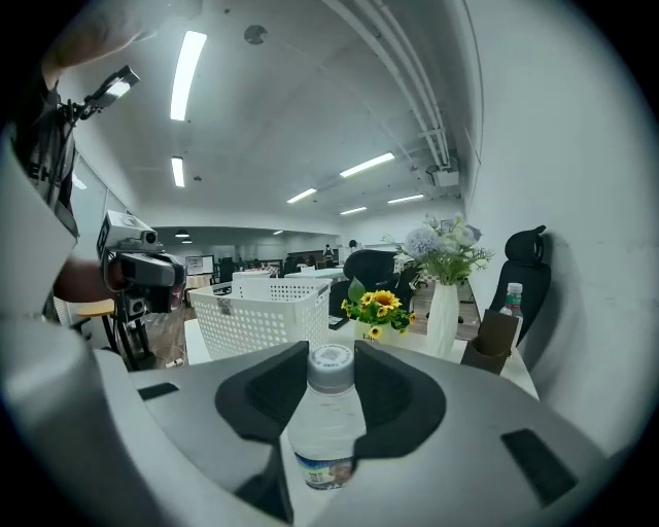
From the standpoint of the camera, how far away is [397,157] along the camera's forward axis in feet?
11.372

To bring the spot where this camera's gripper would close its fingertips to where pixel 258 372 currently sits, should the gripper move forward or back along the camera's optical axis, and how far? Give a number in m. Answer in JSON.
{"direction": "back", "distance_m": 0.047}

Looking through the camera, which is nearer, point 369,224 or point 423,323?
point 423,323

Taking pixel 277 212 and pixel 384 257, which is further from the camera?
pixel 277 212

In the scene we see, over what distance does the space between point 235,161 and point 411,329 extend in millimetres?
5302

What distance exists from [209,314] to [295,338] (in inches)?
9.12

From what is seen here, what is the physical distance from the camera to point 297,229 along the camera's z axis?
19.030 feet

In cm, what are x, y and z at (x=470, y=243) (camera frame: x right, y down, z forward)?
(25.8, -4.0, 23.1)

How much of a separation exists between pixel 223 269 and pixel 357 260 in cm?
447.4

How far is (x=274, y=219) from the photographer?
5.315m

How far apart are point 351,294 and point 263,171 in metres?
4.929

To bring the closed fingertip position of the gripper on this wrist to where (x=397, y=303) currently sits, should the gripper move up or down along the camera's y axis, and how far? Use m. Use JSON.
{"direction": "down", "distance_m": 0.059}

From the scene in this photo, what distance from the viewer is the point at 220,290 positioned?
44.5cm

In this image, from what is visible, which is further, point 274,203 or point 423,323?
point 274,203

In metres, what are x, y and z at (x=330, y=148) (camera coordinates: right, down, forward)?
(-0.021, -2.821, 3.260)

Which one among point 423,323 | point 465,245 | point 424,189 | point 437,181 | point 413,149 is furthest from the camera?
point 424,189

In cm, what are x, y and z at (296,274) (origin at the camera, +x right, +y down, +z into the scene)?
(-65.0, 17.2, 286.4)

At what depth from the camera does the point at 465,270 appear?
0.862ft

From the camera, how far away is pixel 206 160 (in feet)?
9.366

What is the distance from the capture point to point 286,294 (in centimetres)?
53.8

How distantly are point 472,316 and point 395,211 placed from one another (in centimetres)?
467.5

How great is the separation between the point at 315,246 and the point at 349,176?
2.940 meters

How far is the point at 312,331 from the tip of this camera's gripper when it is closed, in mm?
249

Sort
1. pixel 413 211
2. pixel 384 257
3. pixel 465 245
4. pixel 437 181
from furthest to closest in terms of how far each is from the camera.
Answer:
pixel 413 211, pixel 437 181, pixel 384 257, pixel 465 245

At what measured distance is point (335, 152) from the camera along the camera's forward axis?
3421mm

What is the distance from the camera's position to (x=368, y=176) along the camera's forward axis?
177.59 inches

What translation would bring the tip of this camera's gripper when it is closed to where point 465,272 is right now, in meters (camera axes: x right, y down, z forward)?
(0.289, -0.038, 0.159)
